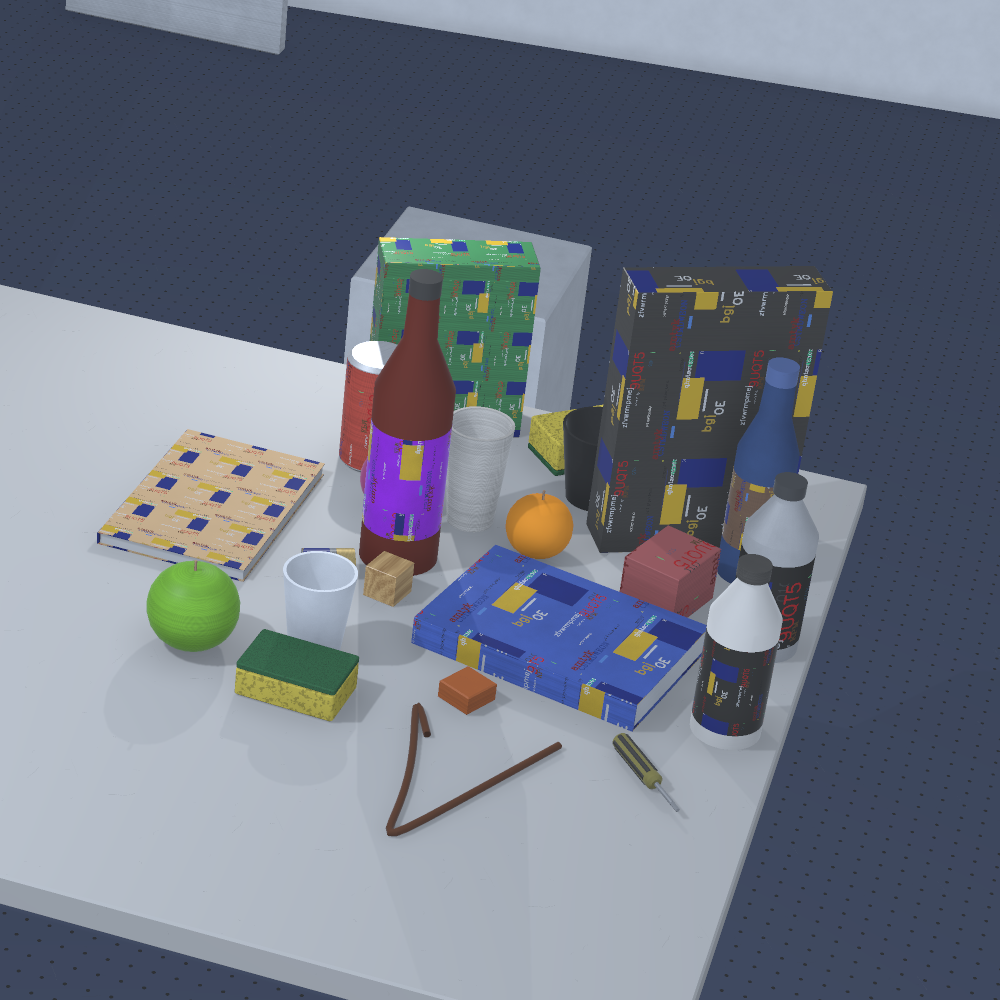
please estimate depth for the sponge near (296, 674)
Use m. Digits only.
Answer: 2.35
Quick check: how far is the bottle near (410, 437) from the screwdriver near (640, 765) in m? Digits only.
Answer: 0.39
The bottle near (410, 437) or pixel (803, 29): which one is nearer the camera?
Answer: bottle near (410, 437)
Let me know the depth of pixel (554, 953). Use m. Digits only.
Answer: 2.12
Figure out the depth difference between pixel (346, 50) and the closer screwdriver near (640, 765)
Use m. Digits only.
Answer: 3.55
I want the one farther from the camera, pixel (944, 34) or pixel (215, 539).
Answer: pixel (944, 34)
